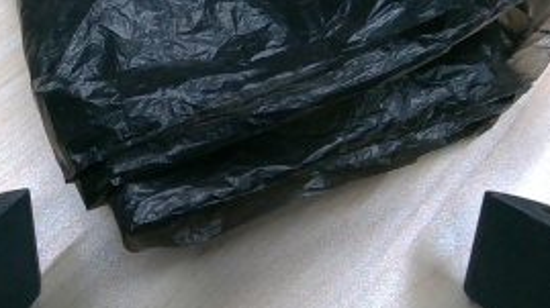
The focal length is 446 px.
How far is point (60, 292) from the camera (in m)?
0.10
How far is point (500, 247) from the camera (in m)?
0.08
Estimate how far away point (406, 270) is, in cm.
10.1
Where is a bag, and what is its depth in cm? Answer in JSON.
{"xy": [291, 84], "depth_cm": 7.8}
